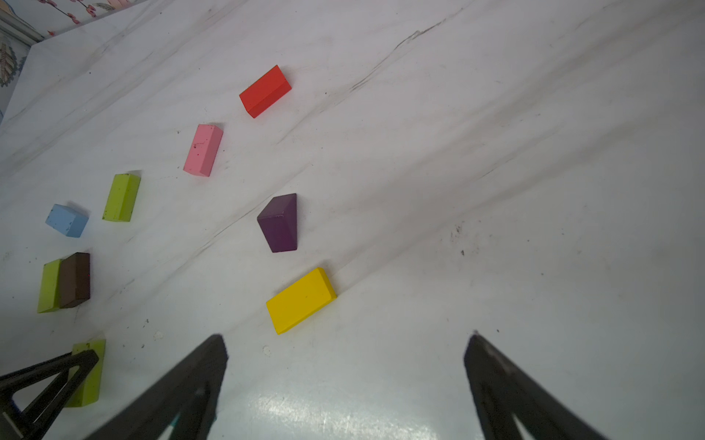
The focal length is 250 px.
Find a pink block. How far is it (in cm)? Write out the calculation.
Position in the image: (209, 135)
Edge pixels: (195, 175), (212, 125)
Size in pixels = √((212 − 195)² + (175 − 125)²) = 53 px
Physical size ≈ 6.2 cm
Distance from the camera = focal length × physical size ÷ size in pixels = 250 × 6.2 ÷ 53 = 29.2 cm
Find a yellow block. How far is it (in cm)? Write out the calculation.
Position in the image: (309, 294)
Edge pixels: (272, 319), (329, 281)
Size in pixels = √((329 − 272)² + (319 − 281)²) = 69 px
Physical size ≈ 6.3 cm
Distance from the camera = focal length × physical size ÷ size in pixels = 250 × 6.3 ÷ 69 = 22.8 cm
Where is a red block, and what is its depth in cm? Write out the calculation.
Position in the image: (270, 87)
Edge pixels: (244, 108), (284, 76)
Size in pixels = √((284 − 244)² + (108 − 76)²) = 51 px
Physical size ≈ 6.0 cm
Distance from the camera = focal length × physical size ÷ size in pixels = 250 × 6.0 ÷ 51 = 29.4 cm
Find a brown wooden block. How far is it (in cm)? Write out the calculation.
Position in the image: (74, 269)
Edge pixels: (58, 280), (89, 280)
Size in pixels = 89 − 58 = 31 px
Physical size ≈ 3.9 cm
Distance from the camera = focal length × physical size ÷ size in pixels = 250 × 3.9 ÷ 31 = 31.5 cm
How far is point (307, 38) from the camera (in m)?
0.32
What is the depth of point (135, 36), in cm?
44.1
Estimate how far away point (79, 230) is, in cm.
35.2
